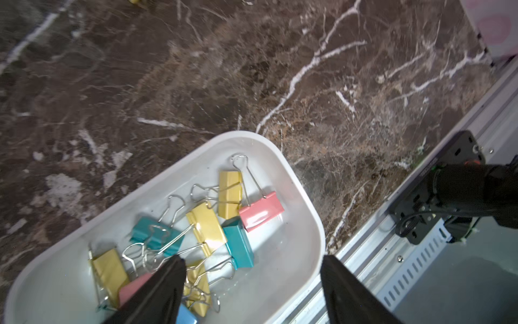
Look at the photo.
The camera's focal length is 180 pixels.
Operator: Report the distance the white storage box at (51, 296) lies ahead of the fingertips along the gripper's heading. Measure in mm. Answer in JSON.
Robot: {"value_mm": 26}
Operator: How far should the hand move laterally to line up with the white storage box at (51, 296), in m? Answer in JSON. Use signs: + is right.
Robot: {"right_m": -0.170}
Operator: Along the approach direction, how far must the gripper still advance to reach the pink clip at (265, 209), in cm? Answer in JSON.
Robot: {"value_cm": 10.5}
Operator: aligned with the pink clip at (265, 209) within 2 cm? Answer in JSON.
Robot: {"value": false}
